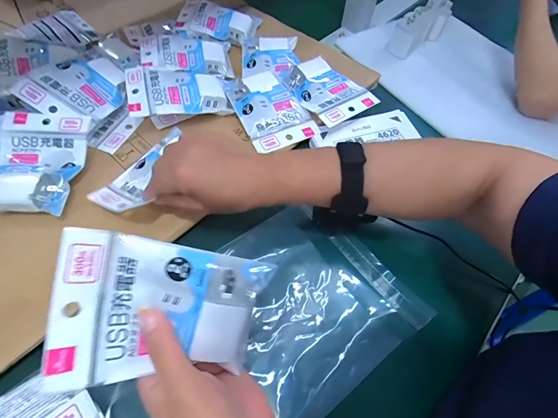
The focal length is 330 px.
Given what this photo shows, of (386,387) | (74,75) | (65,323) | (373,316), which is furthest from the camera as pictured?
(74,75)

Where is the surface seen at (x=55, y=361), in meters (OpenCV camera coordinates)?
(-0.131, 0.090, 0.197)

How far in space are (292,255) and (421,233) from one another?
0.493 ft

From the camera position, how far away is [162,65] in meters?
0.473

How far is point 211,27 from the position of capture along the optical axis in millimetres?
550

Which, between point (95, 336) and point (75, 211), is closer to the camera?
point (95, 336)

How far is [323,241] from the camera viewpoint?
1.255ft

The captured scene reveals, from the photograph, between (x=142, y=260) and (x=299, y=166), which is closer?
(x=142, y=260)

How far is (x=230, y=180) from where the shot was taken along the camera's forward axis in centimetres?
31.0

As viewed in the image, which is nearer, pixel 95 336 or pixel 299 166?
pixel 95 336

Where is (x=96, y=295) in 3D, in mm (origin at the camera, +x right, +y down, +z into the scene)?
(-116, 55, 212)

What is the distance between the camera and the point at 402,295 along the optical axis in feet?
1.152

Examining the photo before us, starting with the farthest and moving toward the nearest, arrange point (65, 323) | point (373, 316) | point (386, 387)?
point (373, 316)
point (386, 387)
point (65, 323)

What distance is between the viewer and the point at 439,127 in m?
0.607

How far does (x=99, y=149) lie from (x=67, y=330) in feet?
0.964

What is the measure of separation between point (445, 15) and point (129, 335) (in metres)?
0.695

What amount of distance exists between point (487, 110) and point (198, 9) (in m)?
0.521

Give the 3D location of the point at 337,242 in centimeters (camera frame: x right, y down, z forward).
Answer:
(7.0, 3.9, 38.6)

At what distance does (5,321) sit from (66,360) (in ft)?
0.578

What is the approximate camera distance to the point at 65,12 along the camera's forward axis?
56.8cm

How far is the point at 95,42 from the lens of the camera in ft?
1.733

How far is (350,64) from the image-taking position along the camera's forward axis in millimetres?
564

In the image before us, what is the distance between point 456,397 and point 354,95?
381 millimetres
